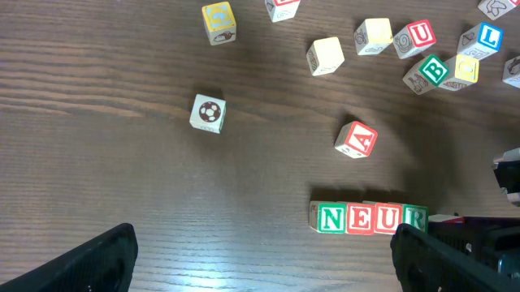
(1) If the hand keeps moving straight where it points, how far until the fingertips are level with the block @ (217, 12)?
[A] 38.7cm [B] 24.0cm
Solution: [B]
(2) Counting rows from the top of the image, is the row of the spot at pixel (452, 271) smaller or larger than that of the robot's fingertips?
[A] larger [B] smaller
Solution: [A]
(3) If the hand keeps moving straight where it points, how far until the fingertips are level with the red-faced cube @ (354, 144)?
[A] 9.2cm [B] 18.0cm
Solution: [B]
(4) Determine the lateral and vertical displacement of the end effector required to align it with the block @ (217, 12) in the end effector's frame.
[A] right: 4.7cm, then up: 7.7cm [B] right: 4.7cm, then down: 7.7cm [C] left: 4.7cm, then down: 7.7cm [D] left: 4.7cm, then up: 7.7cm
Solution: [D]
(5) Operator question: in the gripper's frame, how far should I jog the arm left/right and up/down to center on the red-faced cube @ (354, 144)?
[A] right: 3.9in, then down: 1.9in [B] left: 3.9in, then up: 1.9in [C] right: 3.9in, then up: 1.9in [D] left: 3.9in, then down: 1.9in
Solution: [A]
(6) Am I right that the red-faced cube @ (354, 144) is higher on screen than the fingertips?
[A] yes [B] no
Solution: [A]
